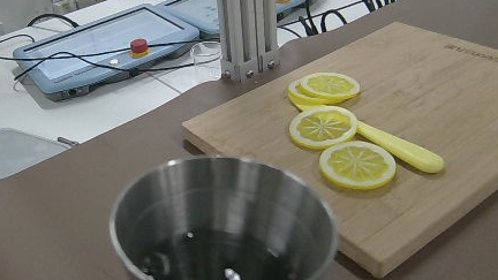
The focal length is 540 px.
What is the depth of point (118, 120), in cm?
79.2
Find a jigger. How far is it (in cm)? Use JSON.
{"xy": [226, 241], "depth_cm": 17.0}
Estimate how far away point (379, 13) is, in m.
0.741
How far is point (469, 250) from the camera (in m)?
0.368
